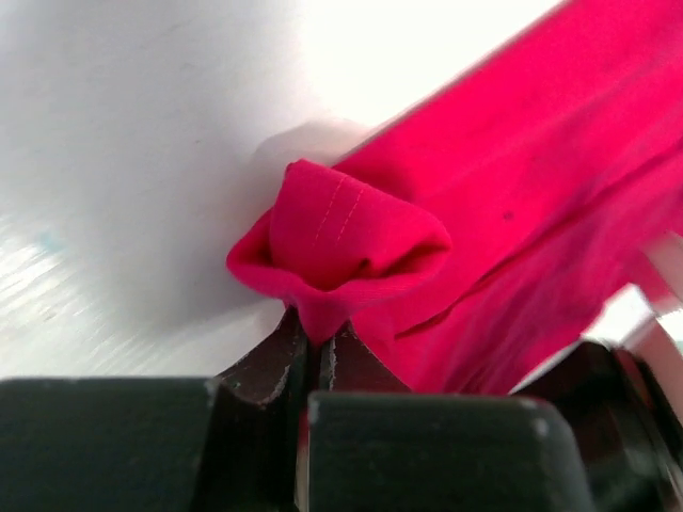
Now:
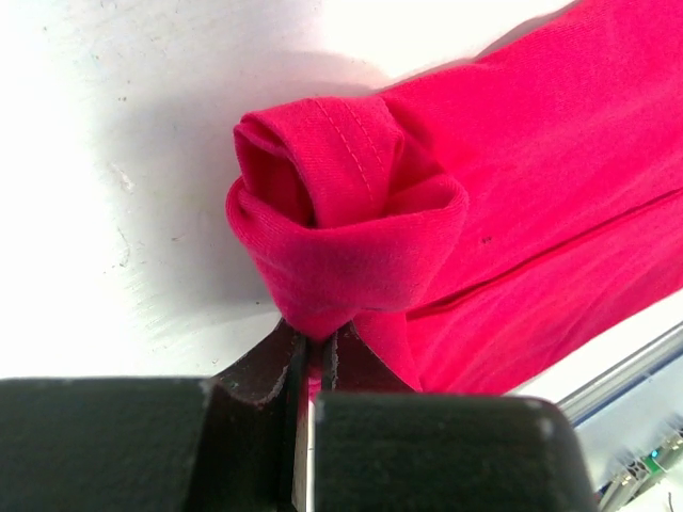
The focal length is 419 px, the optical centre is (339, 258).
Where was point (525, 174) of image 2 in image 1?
[520, 168]
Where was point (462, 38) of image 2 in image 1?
[455, 62]
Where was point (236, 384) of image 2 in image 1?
on the gripper
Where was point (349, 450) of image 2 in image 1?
on the gripper
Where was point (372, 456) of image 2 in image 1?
on the gripper
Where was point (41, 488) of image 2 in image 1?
on the gripper
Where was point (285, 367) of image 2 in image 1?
on the gripper
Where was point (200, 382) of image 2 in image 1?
on the gripper
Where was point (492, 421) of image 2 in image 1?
on the gripper
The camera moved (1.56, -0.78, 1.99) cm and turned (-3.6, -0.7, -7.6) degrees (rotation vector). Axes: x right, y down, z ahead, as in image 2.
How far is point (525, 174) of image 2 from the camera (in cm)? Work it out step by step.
Same point in image 1: (520, 168)
Lens distortion: small
Corrected for the turn = (520, 168) rotated by (3.6, 0.7, 7.6) degrees = (541, 165)
Shift in x = 541 - 525 = 16 px
Pixels from centre = 541 - 339 = 202 px
Depth = (focal length · move right - pixels from centre · move ahead) / shift = (419 · 1.56 - 202 · 1.99) / 16 = (653.64 - 401.98) / 16 = 251.66 / 16 = 15.7 cm
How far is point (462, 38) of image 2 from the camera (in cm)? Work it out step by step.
Same point in image 1: (455, 62)
Lens distortion: small
Corrected for the turn = (455, 62) rotated by (3.6, 0.7, 7.6) degrees = (492, 46)
Shift in x = 492 - 462 = 30 px
Pixels from centre = 492 - 339 = 153 px
Depth = (focal length · move right - pixels from centre · move ahead) / shift = (419 · 1.56 - 153 · 1.99) / 30 = (653.64 - 304.47) / 30 = 349.17 / 30 = 11.6 cm
